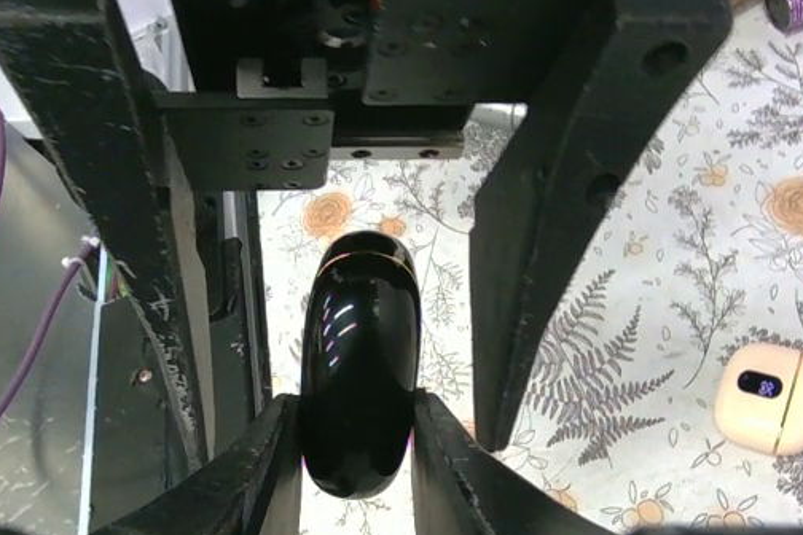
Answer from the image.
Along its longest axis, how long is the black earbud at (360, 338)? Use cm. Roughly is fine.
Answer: 5
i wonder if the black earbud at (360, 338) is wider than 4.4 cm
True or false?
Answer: False
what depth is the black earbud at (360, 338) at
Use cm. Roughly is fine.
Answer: 13
